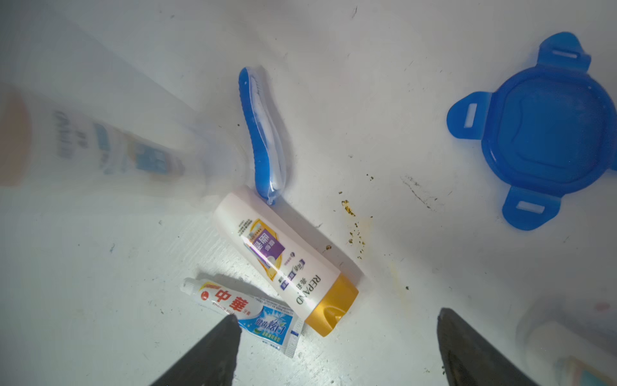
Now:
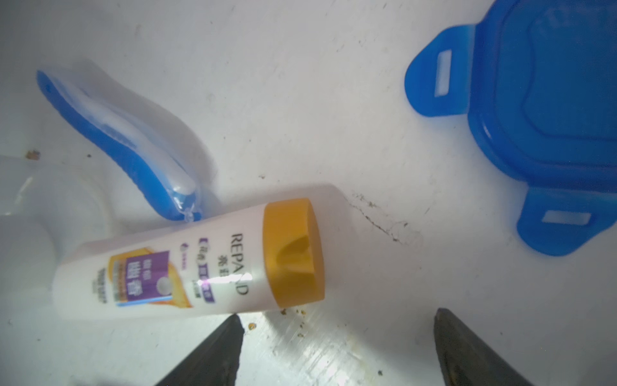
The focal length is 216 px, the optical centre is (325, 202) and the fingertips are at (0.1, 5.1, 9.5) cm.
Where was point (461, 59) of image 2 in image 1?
[482, 110]
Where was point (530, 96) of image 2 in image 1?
[517, 137]
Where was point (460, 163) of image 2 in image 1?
[474, 168]
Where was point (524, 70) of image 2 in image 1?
[515, 122]
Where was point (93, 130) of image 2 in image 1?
[252, 121]
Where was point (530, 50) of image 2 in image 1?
[520, 112]
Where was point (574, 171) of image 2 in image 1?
[537, 182]
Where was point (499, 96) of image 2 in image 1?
[500, 134]
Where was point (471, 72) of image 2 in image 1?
[486, 118]
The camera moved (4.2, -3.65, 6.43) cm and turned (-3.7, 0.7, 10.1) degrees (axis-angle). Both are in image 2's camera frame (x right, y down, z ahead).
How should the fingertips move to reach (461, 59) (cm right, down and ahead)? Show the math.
In image 1: (482, 110)
Lens distortion: small
With the camera's turn undone = (482, 110) rotated by (3.7, -0.7, -10.1) degrees = (463, 67)
Parallax in y = 67 - 59 = 8 px, too small to triangulate
Estimated depth ~ 9.1 cm
Right of the camera ~ 5.7 cm
Down from the camera ~ -5.6 cm
Offset = (right, down, depth) - fingertips = (5.7, -5.6, 9.1) - (0.1, 5.1, 9.5) = (5.6, -10.7, -0.4) cm
Would the fingertips close on that exact spot? no
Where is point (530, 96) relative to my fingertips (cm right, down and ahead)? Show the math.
In image 1: (517, 137)
Lens distortion: small
With the camera's turn undone = (517, 137) rotated by (3.7, -0.7, -10.1) degrees = (502, 89)
Parallax in x = 502 - 530 = -28 px
Pixels from centre = 502 - 325 = 177 px
Depth = (focal length * move right - pixels from centre * move ahead) / parallax = (216 * 4.2 - 177 * 6.43) / (-28) = (907.2 - 1138.11) / (-28) = -230.91 / (-28) = 8.2 cm
Right of the camera ~ 7.8 cm
Down from the camera ~ -3.7 cm
Offset = (right, down, depth) - fingertips = (7.8, -3.7, 8.2) - (0.1, 5.1, 9.5) = (7.7, -8.8, -1.3) cm
Would the fingertips close on that exact spot? no
